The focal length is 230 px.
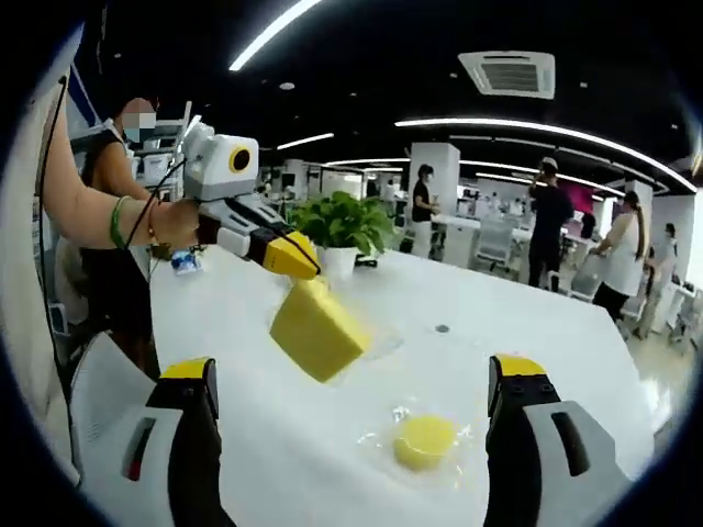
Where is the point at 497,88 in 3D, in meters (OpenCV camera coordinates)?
(1.587, -1.892, 1.654)

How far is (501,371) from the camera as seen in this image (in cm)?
8.0

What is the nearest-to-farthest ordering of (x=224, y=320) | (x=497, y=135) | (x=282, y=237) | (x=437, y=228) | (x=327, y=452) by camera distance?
(x=282, y=237) < (x=327, y=452) < (x=224, y=320) < (x=437, y=228) < (x=497, y=135)

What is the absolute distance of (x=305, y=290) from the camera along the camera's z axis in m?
0.20

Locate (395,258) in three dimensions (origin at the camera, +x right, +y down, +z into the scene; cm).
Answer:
(21.9, -0.6, 117.8)

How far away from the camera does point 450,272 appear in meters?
0.98

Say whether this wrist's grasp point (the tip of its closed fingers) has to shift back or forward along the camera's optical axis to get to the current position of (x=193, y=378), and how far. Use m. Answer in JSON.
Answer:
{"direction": "back", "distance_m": 0.053}

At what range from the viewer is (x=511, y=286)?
2.735ft

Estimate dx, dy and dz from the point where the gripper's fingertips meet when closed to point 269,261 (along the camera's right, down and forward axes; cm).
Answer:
(-8.5, -5.3, 7.0)

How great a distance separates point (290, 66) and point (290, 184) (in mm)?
3505

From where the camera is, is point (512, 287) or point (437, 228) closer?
point (512, 287)

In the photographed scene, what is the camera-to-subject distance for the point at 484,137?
13.606 ft

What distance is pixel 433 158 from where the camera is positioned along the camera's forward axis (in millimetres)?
4945

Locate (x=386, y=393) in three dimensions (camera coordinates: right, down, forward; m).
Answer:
(0.057, 0.233, 0.353)

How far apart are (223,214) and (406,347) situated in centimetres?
44.8

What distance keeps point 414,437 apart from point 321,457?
0.420 ft

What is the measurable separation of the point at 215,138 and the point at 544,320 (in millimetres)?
901

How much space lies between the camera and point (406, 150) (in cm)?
529.5

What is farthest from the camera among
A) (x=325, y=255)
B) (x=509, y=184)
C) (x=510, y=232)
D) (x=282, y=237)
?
(x=509, y=184)

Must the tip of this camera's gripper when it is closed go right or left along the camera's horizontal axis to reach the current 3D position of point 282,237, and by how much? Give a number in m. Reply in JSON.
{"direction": "left", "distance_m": 0.077}

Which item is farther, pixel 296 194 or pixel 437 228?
pixel 296 194

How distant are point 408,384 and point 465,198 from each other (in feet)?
18.83

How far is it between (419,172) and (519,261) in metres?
1.91

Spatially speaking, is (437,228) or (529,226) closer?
(437,228)

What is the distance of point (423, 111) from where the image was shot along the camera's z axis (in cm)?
336.9

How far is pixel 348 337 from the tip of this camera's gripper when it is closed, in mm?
56

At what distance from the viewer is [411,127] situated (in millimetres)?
4503
